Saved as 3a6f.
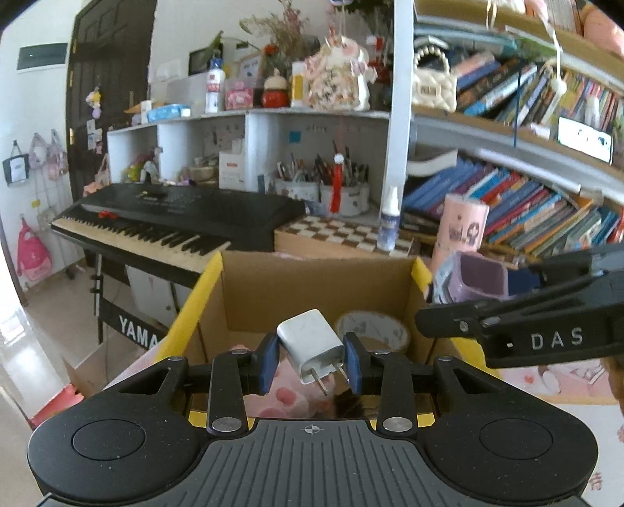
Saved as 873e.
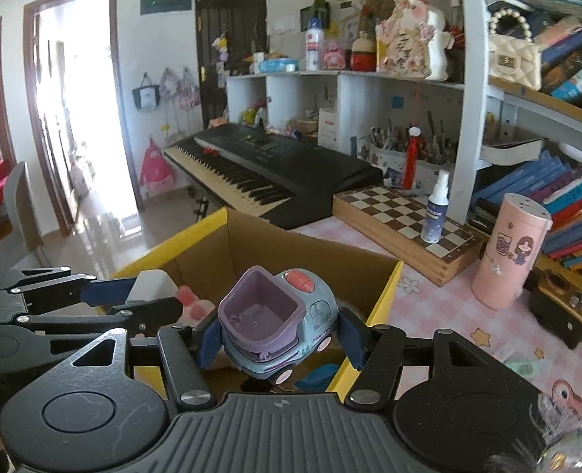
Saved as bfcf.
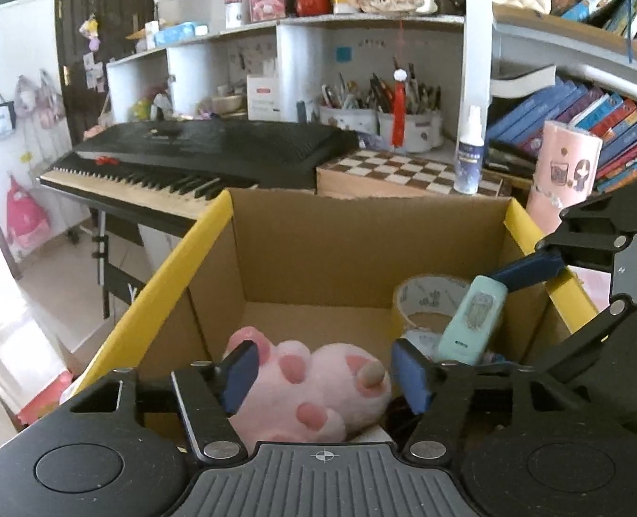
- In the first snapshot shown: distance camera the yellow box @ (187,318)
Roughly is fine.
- 9 inches
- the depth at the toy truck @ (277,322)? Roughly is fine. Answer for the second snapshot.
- 5 inches
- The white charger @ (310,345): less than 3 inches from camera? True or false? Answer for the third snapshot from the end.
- False
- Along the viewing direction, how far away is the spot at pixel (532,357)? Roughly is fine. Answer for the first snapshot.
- 3 inches
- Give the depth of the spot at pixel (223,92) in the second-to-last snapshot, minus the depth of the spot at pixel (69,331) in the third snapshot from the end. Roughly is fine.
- 25 inches
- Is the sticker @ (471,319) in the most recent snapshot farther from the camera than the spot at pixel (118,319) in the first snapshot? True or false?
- False
